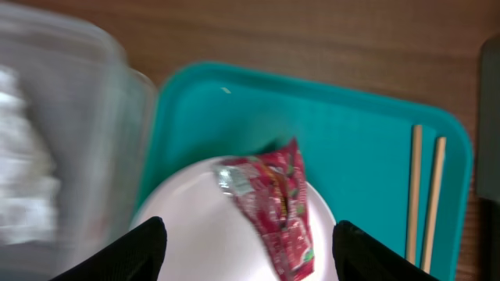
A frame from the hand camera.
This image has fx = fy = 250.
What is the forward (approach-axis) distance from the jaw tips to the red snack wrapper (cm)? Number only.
9.5
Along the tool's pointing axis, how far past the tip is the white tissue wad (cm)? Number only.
8.5
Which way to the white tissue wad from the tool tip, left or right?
left
